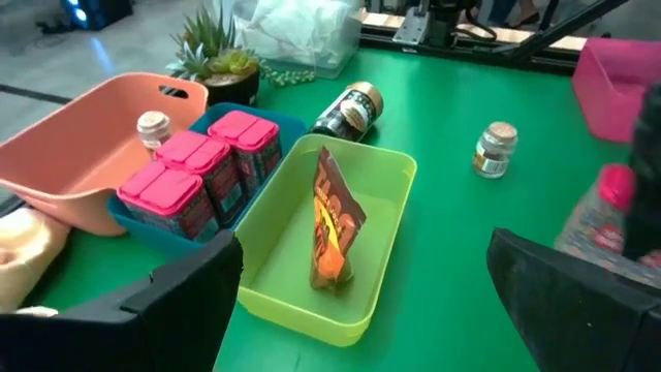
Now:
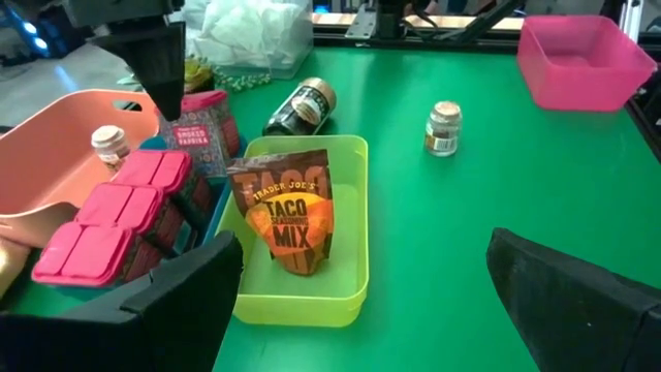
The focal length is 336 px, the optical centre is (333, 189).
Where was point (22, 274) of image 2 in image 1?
[63, 252]
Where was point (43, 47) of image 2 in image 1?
[83, 18]
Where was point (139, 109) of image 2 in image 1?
[186, 96]
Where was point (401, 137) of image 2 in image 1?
[447, 153]
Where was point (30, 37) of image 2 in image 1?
[72, 8]
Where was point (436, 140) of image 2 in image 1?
[486, 160]
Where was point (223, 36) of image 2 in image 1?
[272, 29]
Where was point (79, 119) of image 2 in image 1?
[126, 101]
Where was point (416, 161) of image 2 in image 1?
[462, 180]
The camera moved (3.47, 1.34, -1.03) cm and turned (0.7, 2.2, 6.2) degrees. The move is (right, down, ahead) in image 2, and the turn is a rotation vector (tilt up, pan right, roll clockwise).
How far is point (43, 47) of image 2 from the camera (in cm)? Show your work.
Match in image 1: (83, 18)
Lens distortion: small
Without the rotation = (83, 18) rotated by (-0.7, -2.2, -6.2) degrees = (46, 47)
Parallax in x = 46 - 43 = 3 px, too small to triangulate
Depth by eye: about 295.8 cm
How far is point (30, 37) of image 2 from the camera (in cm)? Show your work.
Match in image 1: (72, 8)
Lens distortion: small
Without the rotation = (72, 8) rotated by (-0.7, -2.2, -6.2) degrees = (34, 38)
Parallax in x = 34 - 30 = 4 px, too small to triangulate
Depth by eye: about 290.9 cm
